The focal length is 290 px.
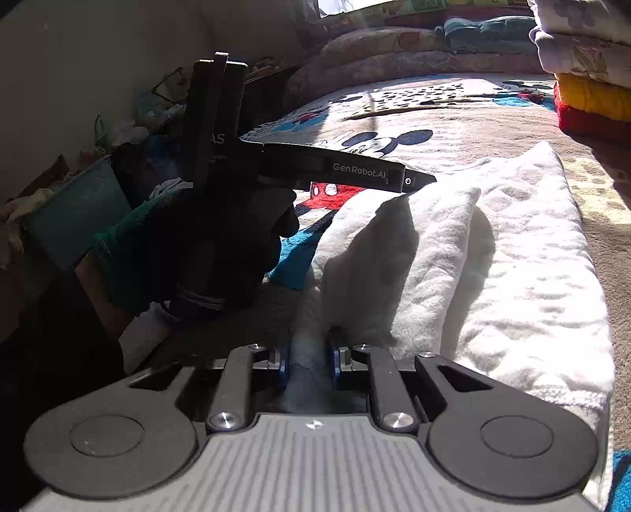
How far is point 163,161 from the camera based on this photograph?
119.4 cm

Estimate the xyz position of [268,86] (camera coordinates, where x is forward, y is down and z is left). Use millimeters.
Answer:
(1509, -1075, 264)

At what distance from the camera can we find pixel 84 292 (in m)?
0.180

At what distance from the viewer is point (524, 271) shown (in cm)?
12.4

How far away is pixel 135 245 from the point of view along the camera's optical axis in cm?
19.0

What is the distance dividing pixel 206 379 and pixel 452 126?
0.468 m

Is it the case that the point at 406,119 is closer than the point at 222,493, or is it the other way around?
the point at 222,493

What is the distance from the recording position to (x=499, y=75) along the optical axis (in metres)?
0.686

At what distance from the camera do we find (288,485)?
4.1 cm

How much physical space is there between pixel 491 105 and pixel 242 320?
580 mm

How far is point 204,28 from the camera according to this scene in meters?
1.604

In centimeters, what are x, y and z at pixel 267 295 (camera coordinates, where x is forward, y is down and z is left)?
(22.6, 2.3, 3.5)

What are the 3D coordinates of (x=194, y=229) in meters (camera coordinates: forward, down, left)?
(0.190, -0.025, 0.081)

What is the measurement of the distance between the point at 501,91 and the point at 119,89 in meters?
1.921

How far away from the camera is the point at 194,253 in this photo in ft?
0.652

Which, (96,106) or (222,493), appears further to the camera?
(96,106)

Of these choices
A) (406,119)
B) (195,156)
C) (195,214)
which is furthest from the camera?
(406,119)

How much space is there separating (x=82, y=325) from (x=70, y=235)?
114.7cm

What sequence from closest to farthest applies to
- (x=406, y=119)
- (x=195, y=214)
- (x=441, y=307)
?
(x=441, y=307)
(x=195, y=214)
(x=406, y=119)

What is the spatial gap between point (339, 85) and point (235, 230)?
1269mm

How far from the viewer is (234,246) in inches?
8.01

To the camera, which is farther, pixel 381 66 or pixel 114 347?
pixel 381 66

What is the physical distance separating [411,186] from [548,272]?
106mm
